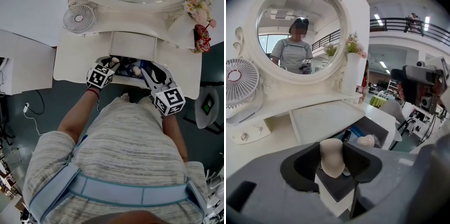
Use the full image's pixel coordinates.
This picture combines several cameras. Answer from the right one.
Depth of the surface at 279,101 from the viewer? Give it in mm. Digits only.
204
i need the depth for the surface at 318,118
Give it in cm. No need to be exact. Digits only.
19
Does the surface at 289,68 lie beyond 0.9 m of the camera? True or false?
False.
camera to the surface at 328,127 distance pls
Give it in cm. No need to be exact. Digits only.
17
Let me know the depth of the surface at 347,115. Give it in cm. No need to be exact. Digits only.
23
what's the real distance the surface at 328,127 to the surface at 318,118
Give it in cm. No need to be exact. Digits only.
4
